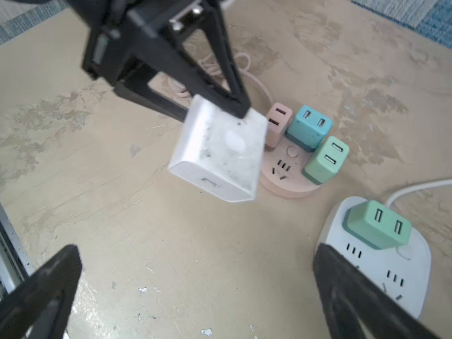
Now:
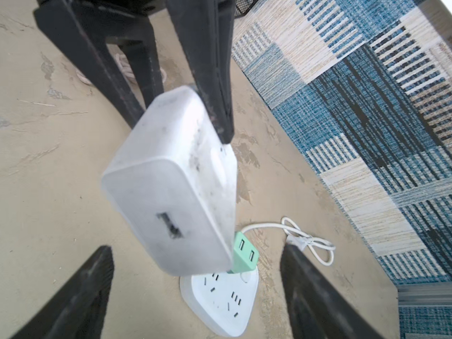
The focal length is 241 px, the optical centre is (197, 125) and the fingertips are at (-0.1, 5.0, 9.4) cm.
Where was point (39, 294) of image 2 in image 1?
[188, 271]
